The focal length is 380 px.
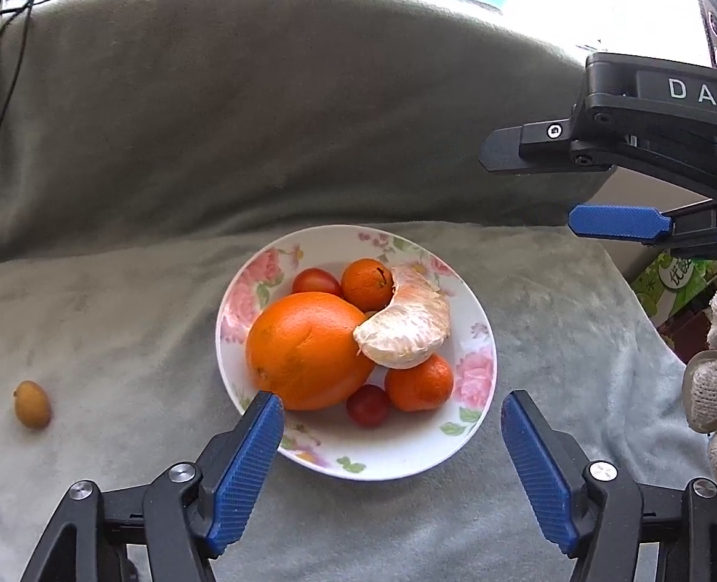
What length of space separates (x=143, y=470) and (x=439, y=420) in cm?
18.2

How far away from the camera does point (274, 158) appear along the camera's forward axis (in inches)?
11.02

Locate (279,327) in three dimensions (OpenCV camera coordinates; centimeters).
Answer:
(-3.8, 1.7, 18.1)

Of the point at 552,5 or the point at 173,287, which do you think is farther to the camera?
the point at 552,5

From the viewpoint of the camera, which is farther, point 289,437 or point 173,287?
point 173,287

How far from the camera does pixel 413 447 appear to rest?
0.664 feet

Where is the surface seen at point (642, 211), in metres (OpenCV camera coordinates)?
(0.146, -0.043, 0.153)

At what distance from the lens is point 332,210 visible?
33.2 centimetres

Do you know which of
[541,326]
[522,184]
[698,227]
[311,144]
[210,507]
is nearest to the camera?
[210,507]

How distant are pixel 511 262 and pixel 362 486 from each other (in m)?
0.251

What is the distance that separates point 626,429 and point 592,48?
0.435m

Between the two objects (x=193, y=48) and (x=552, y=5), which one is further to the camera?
(x=552, y=5)

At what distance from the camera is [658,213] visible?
0.479 ft

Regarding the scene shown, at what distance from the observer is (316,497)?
7.57 inches

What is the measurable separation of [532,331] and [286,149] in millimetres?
252

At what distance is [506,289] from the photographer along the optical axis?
1.061 ft

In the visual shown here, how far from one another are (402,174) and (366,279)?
123 millimetres

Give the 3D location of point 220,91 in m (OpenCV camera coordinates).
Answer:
(-0.096, -0.135, 0.220)

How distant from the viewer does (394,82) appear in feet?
0.809

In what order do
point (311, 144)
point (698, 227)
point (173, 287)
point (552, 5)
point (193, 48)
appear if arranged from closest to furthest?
point (698, 227) < point (193, 48) < point (173, 287) < point (311, 144) < point (552, 5)

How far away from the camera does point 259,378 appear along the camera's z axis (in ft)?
0.598

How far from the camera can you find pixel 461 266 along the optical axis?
0.325 m

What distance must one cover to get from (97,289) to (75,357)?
0.055 metres
